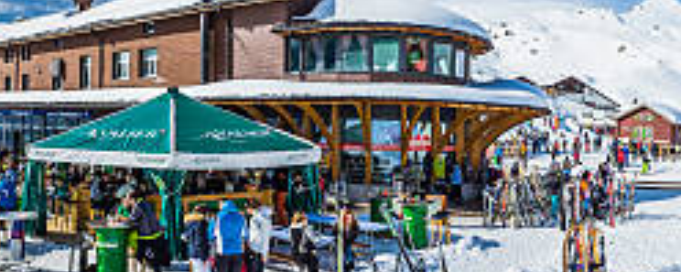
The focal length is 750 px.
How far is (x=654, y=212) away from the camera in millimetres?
20247

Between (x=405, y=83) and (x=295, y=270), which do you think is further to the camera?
(x=405, y=83)

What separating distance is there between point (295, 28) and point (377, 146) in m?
4.56

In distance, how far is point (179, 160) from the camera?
13.4m

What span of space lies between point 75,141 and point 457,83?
12.3 meters

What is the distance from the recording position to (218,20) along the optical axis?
2796 cm

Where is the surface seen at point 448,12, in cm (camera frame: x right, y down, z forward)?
(357, -406, 2451)

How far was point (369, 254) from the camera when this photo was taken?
12705mm

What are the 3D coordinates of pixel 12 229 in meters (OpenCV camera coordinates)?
(-5.41, 1.56, 15.03)

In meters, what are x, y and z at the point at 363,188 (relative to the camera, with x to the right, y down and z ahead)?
(0.81, 1.54, 23.11)

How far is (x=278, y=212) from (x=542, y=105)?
382 inches

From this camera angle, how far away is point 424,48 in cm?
2333

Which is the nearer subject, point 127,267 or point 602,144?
point 127,267

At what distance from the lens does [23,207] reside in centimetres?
1749

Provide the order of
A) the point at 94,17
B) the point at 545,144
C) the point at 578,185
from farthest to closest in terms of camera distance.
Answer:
1. the point at 545,144
2. the point at 94,17
3. the point at 578,185

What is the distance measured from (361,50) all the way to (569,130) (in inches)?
1994

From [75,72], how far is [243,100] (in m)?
16.7

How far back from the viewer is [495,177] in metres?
24.9

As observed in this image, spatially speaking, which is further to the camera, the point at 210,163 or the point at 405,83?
the point at 405,83

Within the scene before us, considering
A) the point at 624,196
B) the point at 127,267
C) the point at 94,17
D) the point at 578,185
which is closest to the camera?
the point at 127,267

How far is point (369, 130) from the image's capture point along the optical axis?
22.2 metres

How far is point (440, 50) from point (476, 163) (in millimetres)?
4067

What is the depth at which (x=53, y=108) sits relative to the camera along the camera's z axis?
32989 mm
